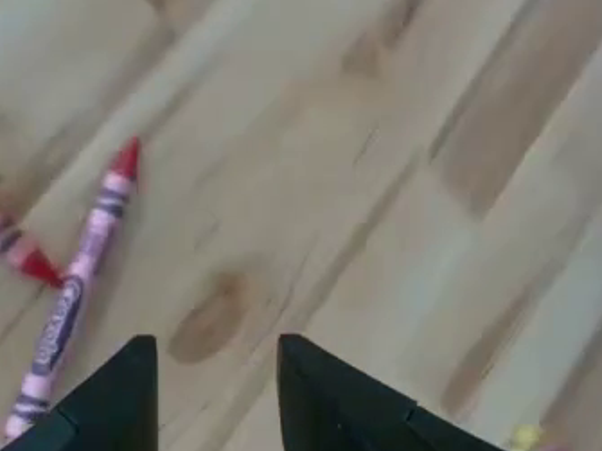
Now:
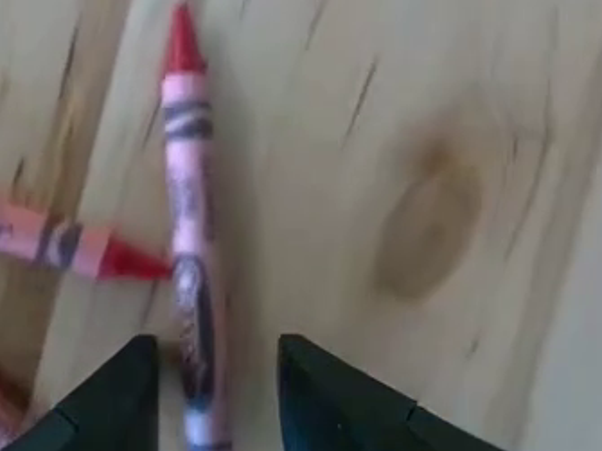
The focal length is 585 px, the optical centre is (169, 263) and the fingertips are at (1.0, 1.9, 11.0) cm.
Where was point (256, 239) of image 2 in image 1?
[116, 288]
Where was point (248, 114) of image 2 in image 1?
[143, 216]
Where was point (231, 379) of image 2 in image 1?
[66, 364]
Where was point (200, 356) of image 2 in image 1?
[56, 342]
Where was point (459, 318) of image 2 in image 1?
[204, 386]
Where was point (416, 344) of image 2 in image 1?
[175, 392]
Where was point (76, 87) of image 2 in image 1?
[57, 150]
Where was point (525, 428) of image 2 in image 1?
out of view
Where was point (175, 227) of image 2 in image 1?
[75, 258]
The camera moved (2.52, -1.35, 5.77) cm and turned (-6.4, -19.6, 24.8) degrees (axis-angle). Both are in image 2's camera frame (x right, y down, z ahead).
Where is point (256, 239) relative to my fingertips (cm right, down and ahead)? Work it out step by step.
Match in image 1: (116, 288)
Lens distortion: small
Corrected for the turn = (116, 288) rotated by (6.4, 19.6, -24.8) degrees = (315, 200)
Disparity in x = 315 - 256 = 59 px
Pixels from centre = 315 - 169 = 146 px
Depth = (focal length * move right - pixels from centre * move ahead) / disparity = (585 * 2.52 - 146 * 5.77) / 59 = (1474.2 - 842.42) / 59 = 631.78 / 59 = 10.7 cm
Right of the camera = (x - centre x) * depth / focal length = (256 - 169) * 10.7 / 585 = 1.6 cm
Down from the camera = (y - centre y) * depth / focal length = (239 - 263) * 10.7 / 585 = -0.4 cm
Offset = (right, down, depth) - fingertips = (1.6, -0.4, 10.7) - (1.0, 1.9, 11.0) = (0.6, -2.3, -0.3) cm
Would the fingertips close on that exact spot? no
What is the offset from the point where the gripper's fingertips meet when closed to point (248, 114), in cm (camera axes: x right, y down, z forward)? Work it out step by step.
Match in image 1: (143, 216)
Lens distortion: small
Corrected for the turn = (143, 216) rotated by (6.4, 19.6, -24.8) degrees = (310, 119)
Disparity in x = 310 - 248 = 62 px
Pixels from centre = 310 - 169 = 141 px
Depth = (focal length * move right - pixels from centre * move ahead) / disparity = (585 * 2.52 - 141 * 5.77) / 62 = (1474.2 - 813.57) / 62 = 660.63 / 62 = 10.7 cm
Right of the camera = (x - centre x) * depth / focal length = (248 - 169) * 10.7 / 585 = 1.4 cm
Down from the camera = (y - centre y) * depth / focal length = (114 - 263) * 10.7 / 585 = -2.7 cm
Offset = (right, down, depth) - fingertips = (1.4, -2.7, 10.7) - (1.0, 1.9, 11.0) = (0.4, -4.6, -0.3) cm
Would the fingertips close on that exact spot? no
